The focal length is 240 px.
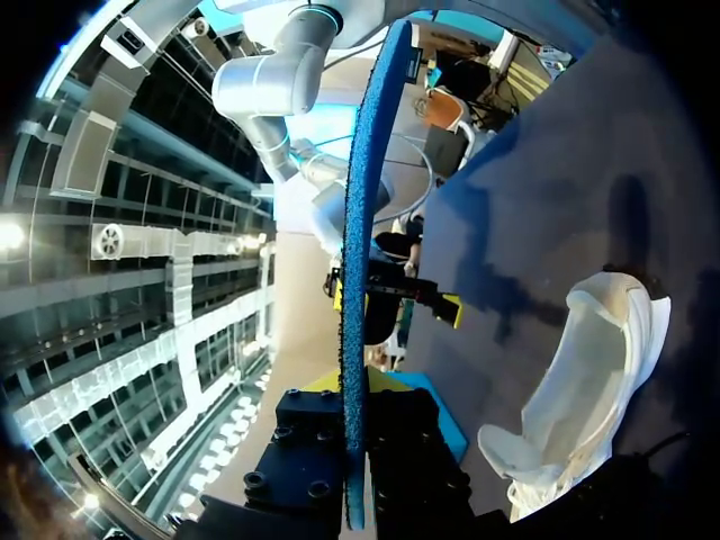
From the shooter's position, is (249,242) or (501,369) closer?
(501,369)

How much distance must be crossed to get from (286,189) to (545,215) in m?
1.908

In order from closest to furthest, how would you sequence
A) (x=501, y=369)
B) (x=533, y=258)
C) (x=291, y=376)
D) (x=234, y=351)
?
(x=533, y=258)
(x=501, y=369)
(x=291, y=376)
(x=234, y=351)

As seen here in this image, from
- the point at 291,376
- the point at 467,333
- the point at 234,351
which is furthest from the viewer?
the point at 234,351

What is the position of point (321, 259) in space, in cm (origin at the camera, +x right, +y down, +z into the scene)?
(-36.0, -16.1, 230.7)

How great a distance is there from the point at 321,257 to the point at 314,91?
202.4 cm

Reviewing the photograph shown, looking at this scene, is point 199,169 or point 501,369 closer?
point 501,369

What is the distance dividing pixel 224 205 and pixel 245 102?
23.334 feet

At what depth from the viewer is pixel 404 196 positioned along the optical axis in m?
2.055

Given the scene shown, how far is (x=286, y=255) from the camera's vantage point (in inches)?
91.32

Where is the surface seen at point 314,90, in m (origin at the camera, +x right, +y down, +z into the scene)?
(-0.071, -0.302, 0.297)

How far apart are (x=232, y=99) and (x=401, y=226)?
1.471 m

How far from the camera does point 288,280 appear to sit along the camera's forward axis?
2.393 m

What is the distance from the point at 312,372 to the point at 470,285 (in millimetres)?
2423

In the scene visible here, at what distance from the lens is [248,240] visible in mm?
7012

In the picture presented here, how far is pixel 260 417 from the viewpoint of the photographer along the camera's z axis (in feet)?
6.483

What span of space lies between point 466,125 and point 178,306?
18.918 feet

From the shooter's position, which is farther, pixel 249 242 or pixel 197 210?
pixel 249 242

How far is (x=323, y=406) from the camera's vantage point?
75mm

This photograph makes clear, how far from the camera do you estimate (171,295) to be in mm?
4040

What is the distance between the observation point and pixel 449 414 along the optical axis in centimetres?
46.5

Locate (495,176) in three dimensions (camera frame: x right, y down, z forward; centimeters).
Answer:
(29.1, -21.1, 41.1)

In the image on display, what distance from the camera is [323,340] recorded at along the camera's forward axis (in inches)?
101.10
